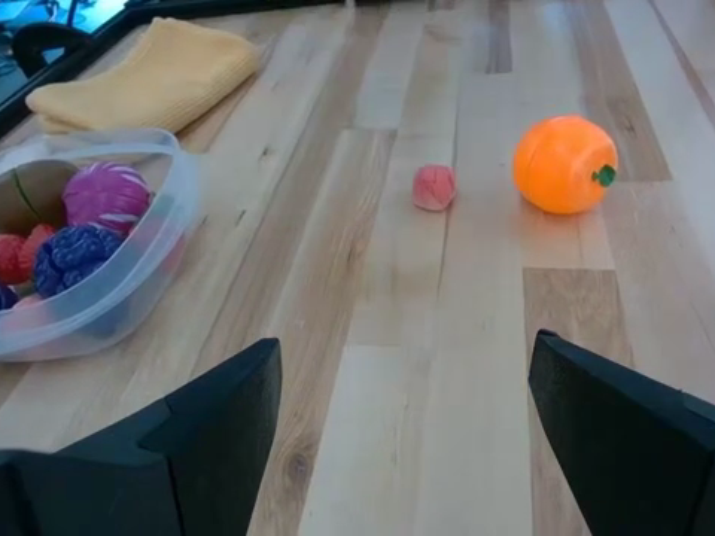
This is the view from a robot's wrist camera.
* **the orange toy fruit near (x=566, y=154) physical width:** 5 cm
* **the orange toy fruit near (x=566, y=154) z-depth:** 26 cm
